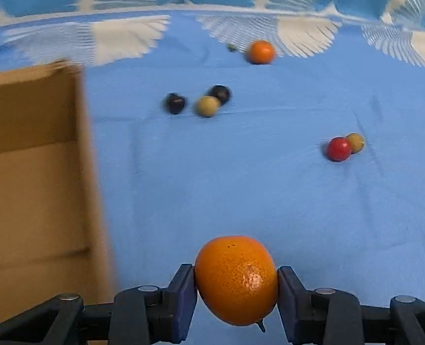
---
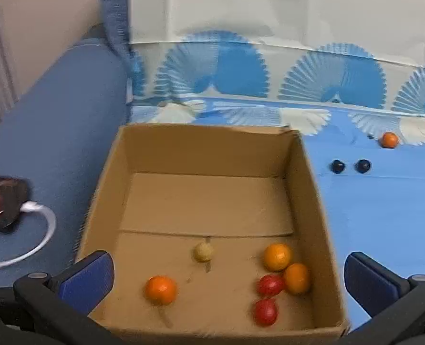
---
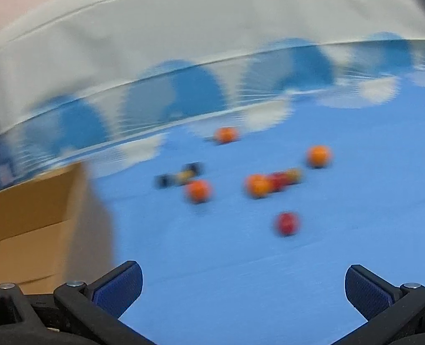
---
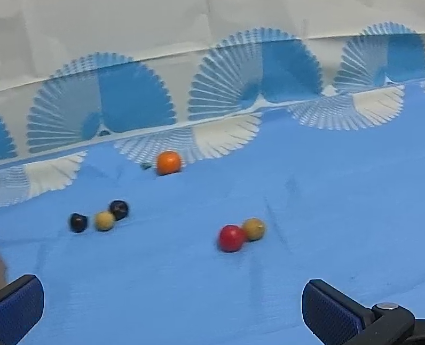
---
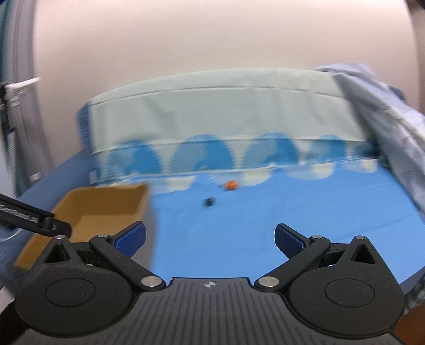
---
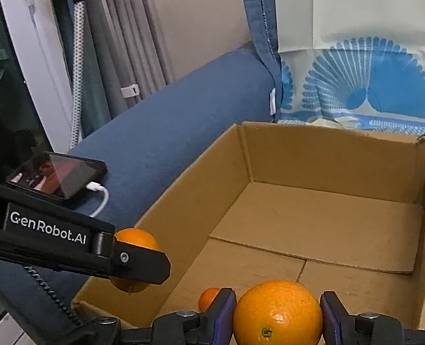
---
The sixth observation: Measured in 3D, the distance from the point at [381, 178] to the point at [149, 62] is 0.851m.
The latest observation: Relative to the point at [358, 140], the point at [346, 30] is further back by 0.205m.
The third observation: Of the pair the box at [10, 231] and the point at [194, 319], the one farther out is the box at [10, 231].
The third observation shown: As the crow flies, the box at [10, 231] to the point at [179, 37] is 0.564m.
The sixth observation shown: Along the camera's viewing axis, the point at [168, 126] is 0.542m out.
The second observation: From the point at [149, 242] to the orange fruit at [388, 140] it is 0.540m.
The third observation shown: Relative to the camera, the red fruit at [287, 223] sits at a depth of 0.439m.
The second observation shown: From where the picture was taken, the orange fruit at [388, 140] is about 0.699m away.
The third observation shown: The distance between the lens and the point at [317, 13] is 0.700m.
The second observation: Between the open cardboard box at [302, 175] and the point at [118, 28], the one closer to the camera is the open cardboard box at [302, 175].
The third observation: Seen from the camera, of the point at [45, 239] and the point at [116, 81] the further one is the point at [116, 81].
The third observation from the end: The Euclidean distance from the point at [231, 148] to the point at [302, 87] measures 0.217m.
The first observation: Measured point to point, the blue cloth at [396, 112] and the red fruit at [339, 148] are 0.162m apart.
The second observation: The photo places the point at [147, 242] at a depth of 0.504m.
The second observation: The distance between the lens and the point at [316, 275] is 0.411m.
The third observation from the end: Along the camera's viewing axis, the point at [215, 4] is 0.673m out.
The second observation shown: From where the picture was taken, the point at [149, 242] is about 0.504m away.
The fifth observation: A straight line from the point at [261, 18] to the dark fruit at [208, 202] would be 0.899m long.
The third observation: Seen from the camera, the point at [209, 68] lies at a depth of 0.732m.
